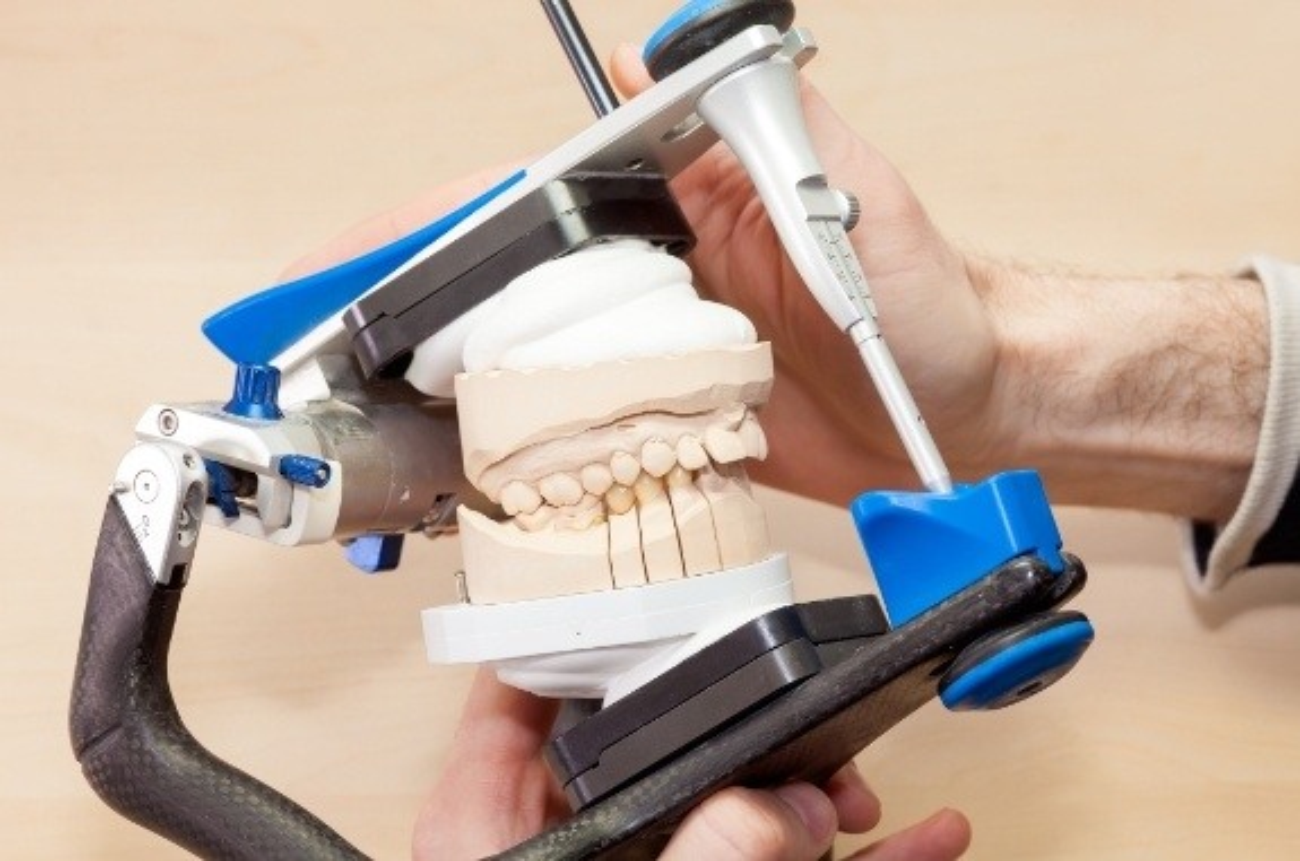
What's the grasp width for the silver metal rod @ [900, 407]? Reply in plain English.
Answer:
Close to 0.2 inches.
